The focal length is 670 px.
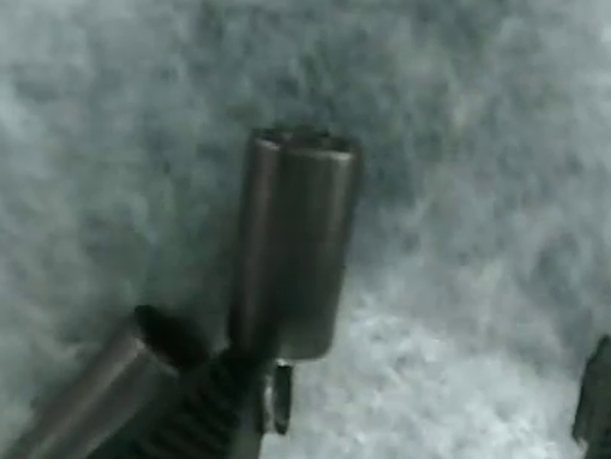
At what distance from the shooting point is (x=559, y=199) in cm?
10.5

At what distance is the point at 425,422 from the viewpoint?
115 millimetres

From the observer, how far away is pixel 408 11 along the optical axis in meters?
0.10

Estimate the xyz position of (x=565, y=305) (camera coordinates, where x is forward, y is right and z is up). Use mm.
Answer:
(109, 43, -13)

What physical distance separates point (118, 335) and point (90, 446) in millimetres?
17

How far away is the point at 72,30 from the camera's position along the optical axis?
0.332 ft

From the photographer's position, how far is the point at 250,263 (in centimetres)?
9.6

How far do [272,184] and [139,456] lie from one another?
0.04 m

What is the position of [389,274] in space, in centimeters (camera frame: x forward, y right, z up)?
(10.9, 1.4, -0.7)

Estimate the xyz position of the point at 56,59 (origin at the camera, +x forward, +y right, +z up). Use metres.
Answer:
(0.102, -0.037, 0.025)

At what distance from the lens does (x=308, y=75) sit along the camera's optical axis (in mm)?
102

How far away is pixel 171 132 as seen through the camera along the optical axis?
0.10 metres

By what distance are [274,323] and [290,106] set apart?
0.03 meters

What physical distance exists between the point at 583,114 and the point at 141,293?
0.247ft

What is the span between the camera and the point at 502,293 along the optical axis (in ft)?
0.36

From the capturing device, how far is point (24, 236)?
0.357ft

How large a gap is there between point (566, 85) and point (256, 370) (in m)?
0.06

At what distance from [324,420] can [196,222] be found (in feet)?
0.13
